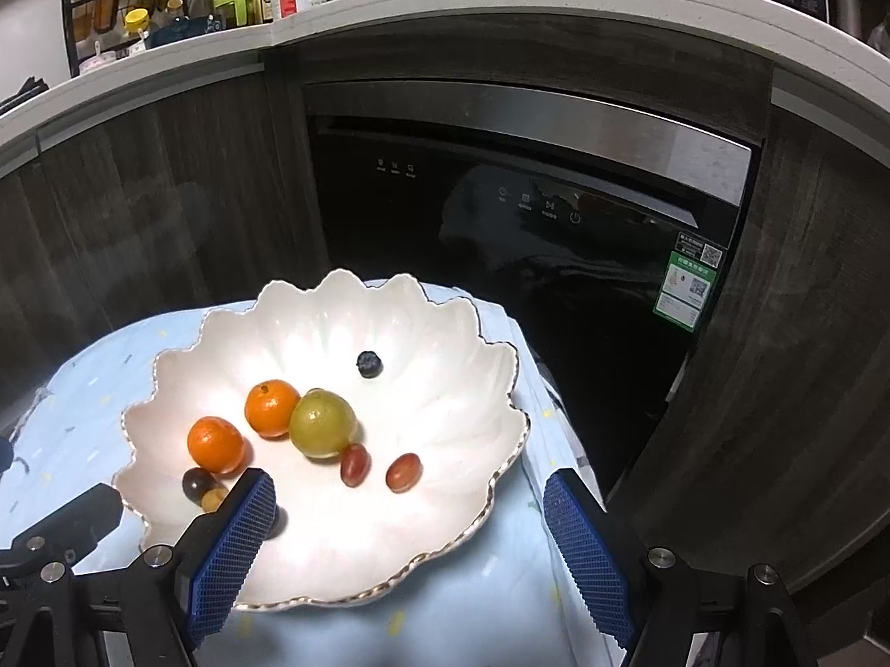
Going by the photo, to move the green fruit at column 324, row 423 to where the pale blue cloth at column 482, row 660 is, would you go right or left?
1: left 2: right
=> 2
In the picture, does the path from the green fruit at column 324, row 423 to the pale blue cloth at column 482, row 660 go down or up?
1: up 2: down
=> 2
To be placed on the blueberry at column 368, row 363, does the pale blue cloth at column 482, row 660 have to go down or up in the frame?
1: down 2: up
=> 2
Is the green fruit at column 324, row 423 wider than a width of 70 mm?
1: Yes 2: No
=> 2
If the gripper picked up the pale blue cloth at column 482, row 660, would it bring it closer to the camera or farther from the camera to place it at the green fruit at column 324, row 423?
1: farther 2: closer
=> 1
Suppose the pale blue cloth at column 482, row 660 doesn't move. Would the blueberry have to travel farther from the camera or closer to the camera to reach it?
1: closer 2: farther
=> 1
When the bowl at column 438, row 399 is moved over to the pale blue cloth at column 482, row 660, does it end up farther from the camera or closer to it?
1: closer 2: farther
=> 1
